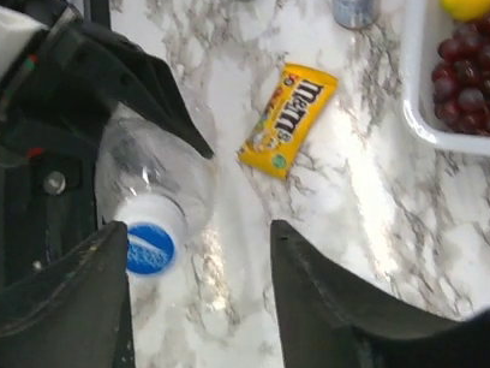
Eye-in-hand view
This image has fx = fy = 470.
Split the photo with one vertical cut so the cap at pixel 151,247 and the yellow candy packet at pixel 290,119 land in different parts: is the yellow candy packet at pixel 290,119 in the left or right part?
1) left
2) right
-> 2)
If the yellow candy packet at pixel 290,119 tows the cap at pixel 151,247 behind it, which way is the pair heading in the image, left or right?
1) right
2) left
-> 1)
